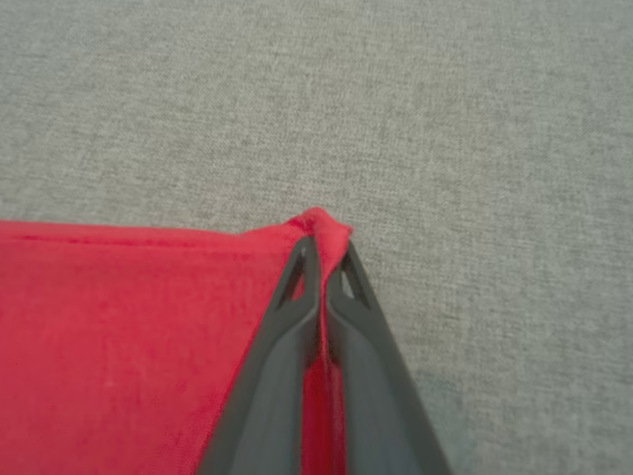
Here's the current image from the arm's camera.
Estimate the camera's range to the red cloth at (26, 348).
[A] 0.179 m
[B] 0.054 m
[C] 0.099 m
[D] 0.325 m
[C] 0.099 m

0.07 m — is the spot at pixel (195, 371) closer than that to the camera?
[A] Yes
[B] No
[B] No

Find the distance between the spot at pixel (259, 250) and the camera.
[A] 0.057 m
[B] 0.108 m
[B] 0.108 m

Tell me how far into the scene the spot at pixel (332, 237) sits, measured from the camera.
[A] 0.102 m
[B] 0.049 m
[A] 0.102 m

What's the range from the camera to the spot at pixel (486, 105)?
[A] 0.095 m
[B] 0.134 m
[B] 0.134 m

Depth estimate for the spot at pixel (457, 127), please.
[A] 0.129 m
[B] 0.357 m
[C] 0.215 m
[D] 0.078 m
[A] 0.129 m

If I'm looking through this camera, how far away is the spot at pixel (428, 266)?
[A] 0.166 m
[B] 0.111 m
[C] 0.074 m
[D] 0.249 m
[B] 0.111 m

